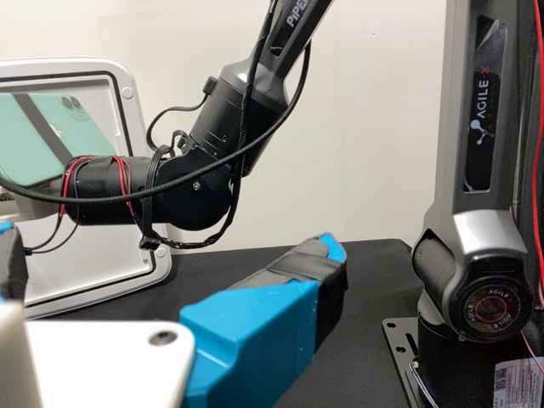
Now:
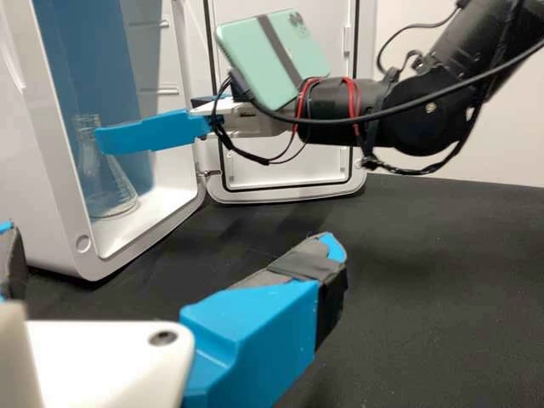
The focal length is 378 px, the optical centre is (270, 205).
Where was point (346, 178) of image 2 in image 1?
[151, 268]
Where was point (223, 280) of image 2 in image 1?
out of view
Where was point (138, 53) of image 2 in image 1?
out of view
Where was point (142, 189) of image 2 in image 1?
out of view
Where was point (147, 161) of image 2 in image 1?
out of view
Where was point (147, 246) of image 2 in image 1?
out of view
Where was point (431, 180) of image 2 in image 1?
[238, 252]
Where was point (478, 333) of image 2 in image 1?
out of view
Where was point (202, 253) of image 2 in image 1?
out of view
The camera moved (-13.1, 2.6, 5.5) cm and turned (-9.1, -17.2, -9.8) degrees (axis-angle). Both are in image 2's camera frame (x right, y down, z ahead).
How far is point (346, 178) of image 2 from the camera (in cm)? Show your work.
Same point in image 1: (151, 268)
Lens distortion: small
With the camera's turn undone = (151, 268) rotated by (9.1, 17.2, 9.8) degrees = (265, 195)
Shift in x = 265 − 346 = -81 px
Pixels from centre = 265 − 270 = -5 px
Depth = (focal length × move right − pixels from centre × move ahead) ÷ shift = (378 × (-13.1) − (-5) × 5.5) ÷ (-81) = (-4951.8 − (-27.5)) ÷ (-81) = -4924.3 ÷ (-81) = 60.8 cm
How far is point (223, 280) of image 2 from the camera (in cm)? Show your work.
Same point in image 1: out of view, so can't triangulate
Depth ≈ 43.2 cm
